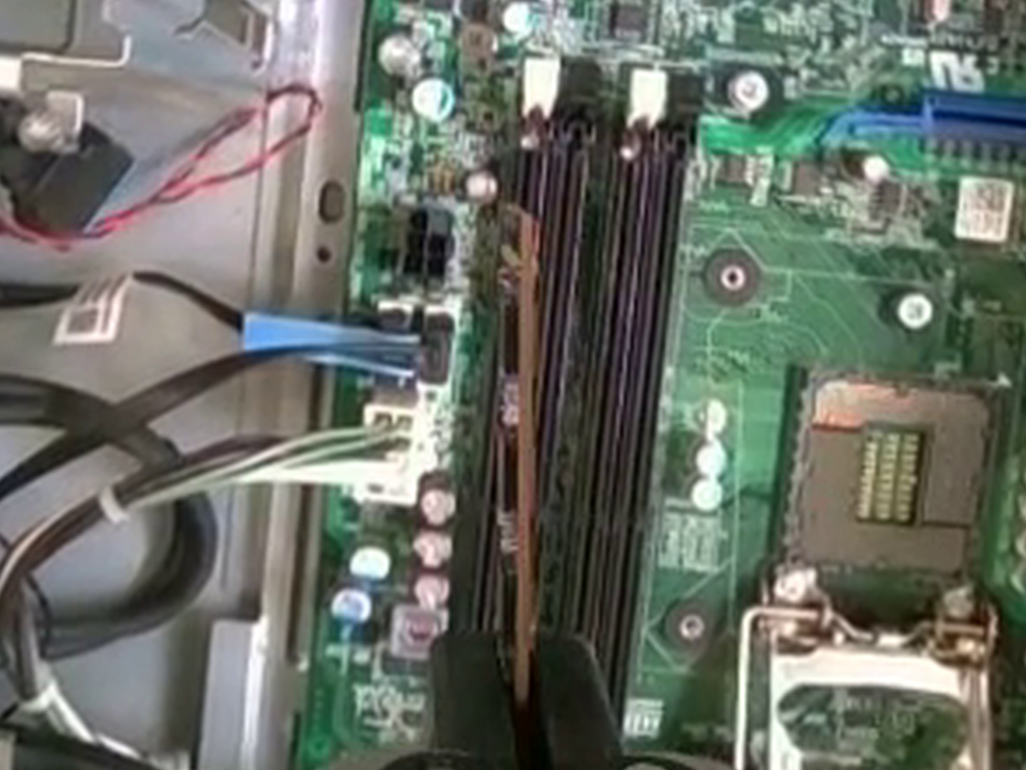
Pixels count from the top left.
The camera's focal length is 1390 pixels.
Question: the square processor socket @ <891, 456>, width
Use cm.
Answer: 4.0 cm

